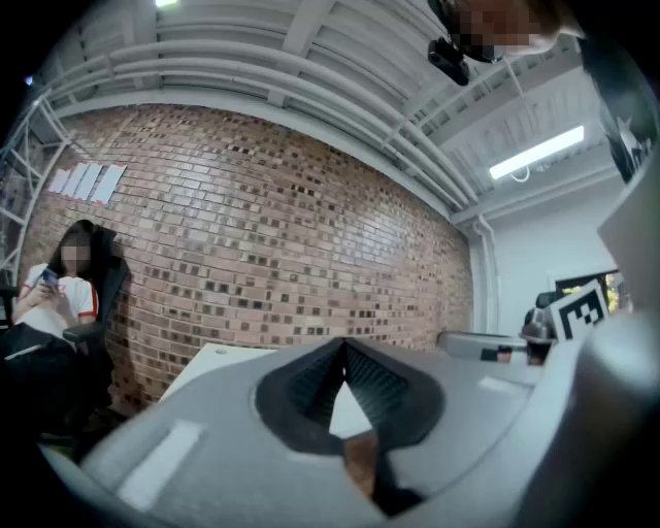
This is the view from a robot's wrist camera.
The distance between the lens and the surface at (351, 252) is 104 cm.
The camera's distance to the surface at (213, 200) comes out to 69 cm.
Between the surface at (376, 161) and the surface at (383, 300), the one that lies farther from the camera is the surface at (376, 161).
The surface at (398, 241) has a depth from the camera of 128 cm.
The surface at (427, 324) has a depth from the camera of 131 cm.
